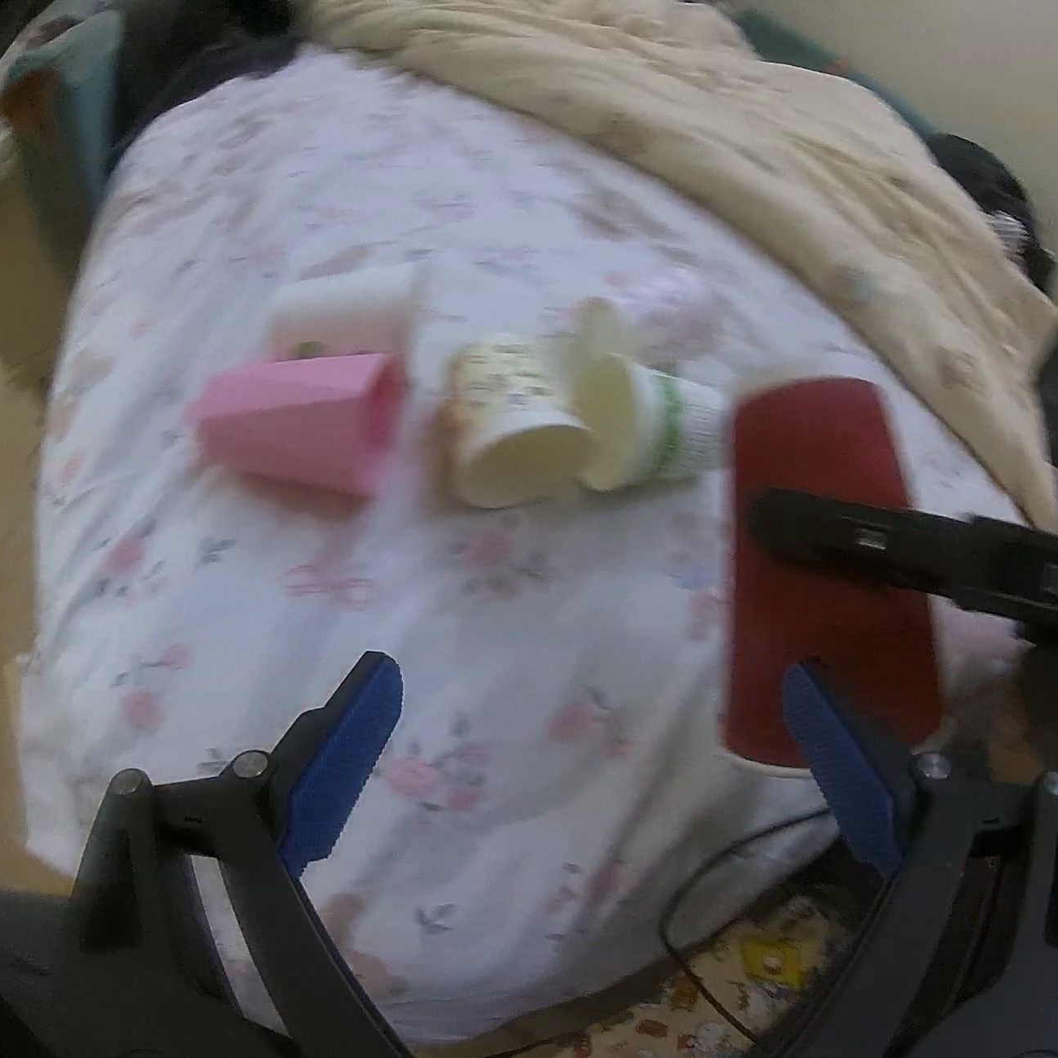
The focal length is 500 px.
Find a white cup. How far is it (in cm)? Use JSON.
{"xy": [657, 427], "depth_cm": 24.0}
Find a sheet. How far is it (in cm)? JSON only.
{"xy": [553, 780], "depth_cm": 20.8}
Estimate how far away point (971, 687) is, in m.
0.288
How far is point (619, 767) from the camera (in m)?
0.219
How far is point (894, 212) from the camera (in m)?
0.501
